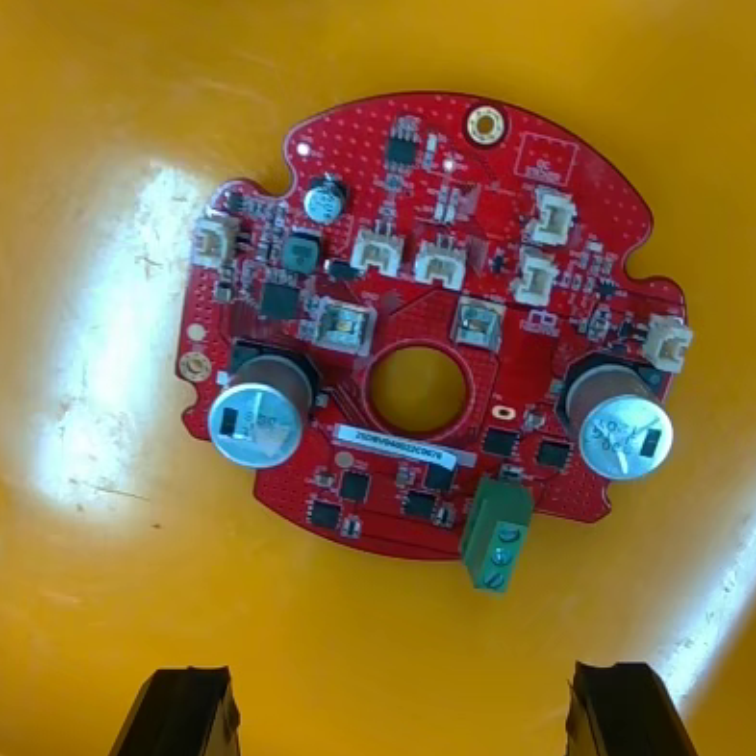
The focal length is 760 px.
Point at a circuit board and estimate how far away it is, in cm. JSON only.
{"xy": [514, 249], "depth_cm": 13.4}
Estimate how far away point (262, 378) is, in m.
0.129
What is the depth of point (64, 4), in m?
0.137
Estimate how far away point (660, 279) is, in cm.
13.5
